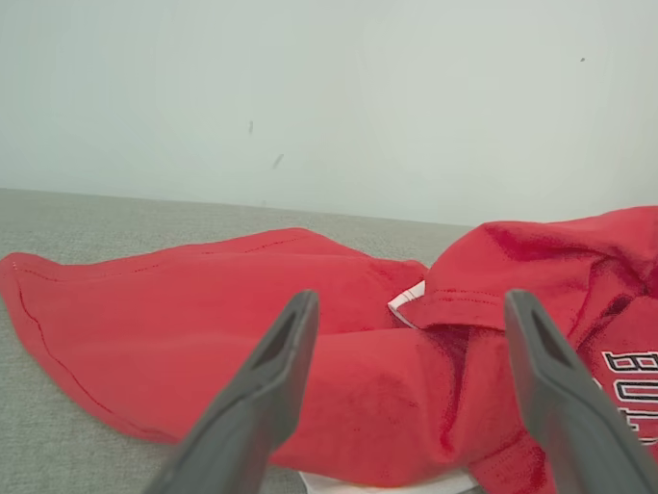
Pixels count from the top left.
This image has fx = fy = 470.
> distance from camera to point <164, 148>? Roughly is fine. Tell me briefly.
From the lens, point <164, 148> is about 539 mm away.
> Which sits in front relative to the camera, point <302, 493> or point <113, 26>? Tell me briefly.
Between point <302, 493> and point <113, 26>, the one that comes first in depth is point <302, 493>.
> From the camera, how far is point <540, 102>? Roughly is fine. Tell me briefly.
Point <540, 102> has a depth from the camera of 594 mm.
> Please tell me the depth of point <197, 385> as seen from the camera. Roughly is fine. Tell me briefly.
The estimated depth of point <197, 385> from the camera is 211 mm.
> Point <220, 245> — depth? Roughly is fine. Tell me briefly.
In this image, the depth of point <220, 245> is roughly 361 mm.
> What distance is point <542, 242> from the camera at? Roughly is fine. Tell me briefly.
Along the camera's viewing axis, point <542, 242> is 216 mm out.
